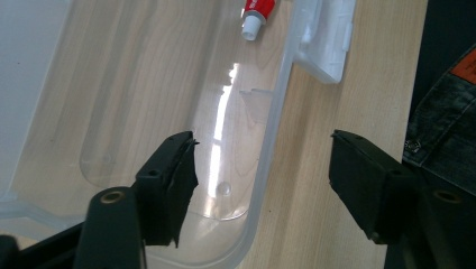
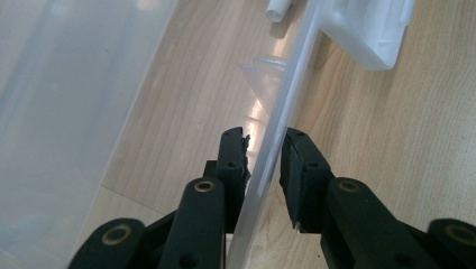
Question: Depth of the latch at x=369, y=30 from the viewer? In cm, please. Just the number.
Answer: 11.1

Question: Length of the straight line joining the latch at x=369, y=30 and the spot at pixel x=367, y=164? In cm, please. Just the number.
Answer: 8.5

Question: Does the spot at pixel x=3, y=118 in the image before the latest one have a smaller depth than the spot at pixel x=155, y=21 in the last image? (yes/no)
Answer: no

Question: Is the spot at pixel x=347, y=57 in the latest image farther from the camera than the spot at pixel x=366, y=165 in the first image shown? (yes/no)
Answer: yes

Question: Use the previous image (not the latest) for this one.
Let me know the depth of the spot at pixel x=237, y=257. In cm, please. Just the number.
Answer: 20.7

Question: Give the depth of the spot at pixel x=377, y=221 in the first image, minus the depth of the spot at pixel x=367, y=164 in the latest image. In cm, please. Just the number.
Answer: -8.6

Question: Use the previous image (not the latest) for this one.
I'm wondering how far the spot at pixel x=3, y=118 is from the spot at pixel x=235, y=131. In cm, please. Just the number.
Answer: 24.5

